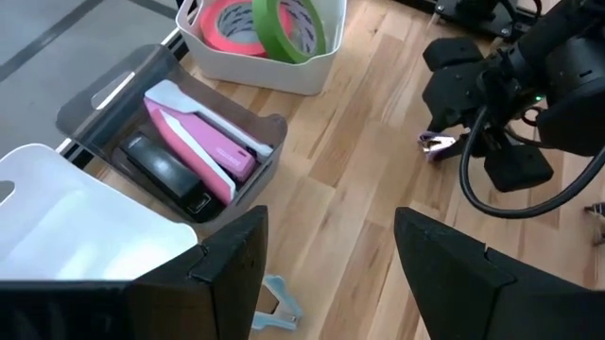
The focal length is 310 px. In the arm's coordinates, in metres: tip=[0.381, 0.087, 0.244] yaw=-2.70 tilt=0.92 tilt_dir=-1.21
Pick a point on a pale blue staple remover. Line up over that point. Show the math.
Pale blue staple remover: at (287, 310)
Spot straight below the gripper: (292, 314)
Gap right in the image ≈ -0.004 m
Gap up in the image ≈ 0.003 m
Image right, in the arm's axes = (cos(yaw), sin(yaw)) = (cos(-2.70), sin(-2.70)) = (-0.904, -0.427)
Image up, in the arm's axes = (-sin(yaw), cos(yaw)) = (0.427, -0.904)
Move = gap right · image right + gap up · image up = -0.004 · (-0.904, -0.427) + 0.003 · (0.427, -0.904) = (0.005, -0.001) m
Target = tip + move = (0.381, 0.087) + (0.005, -0.001) = (0.386, 0.086) m
Length of the move = √(0.005² + (-0.001)²) = 0.005 m
Lined up to begin with (within 0.02 m)? 0.005 < 0.02, so yes
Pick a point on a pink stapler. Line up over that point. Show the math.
Pink stapler: at (203, 142)
Spot straight below the gripper: (292, 314)
Gap right in the image ≈ -0.106 m
Gap up in the image ≈ 0.171 m
Image right, in the arm's axes = (cos(yaw), sin(yaw)) = (cos(-2.70), sin(-2.70)) = (-0.904, -0.427)
Image up, in the arm's axes = (-sin(yaw), cos(yaw)) = (0.427, -0.904)
Move = gap right · image right + gap up · image up = -0.106 · (-0.904, -0.427) + 0.171 · (0.427, -0.904) = (0.169, -0.109) m
Target = tip + move = (0.381, 0.087) + (0.169, -0.109) = (0.550, -0.022) m
Length of the move = √(0.169² + (-0.109)²) = 0.201 m
Lined up to begin with (within 0.02 m)? 0.201 ≥ 0.02, so no
